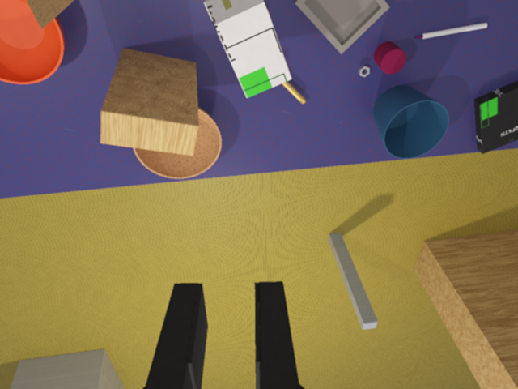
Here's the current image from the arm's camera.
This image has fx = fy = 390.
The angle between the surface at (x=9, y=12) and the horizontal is 0°.
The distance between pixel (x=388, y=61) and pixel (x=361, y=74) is 5.0 cm.
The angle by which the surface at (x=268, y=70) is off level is 0°.
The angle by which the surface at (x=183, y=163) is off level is 59°.
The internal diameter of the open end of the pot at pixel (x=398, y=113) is 10.7 cm.
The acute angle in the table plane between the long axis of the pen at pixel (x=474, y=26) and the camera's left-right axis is 7°.
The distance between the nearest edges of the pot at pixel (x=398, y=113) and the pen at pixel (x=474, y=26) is 7.9 cm.
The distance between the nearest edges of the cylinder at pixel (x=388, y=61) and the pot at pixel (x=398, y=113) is 3.8 cm.
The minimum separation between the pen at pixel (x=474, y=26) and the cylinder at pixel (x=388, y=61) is 2.7 cm.
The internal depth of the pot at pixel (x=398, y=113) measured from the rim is 8.1 cm.
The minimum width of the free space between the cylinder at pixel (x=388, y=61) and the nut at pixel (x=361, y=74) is 1.3 cm.
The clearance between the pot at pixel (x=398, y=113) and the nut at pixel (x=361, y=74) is 5.2 cm.
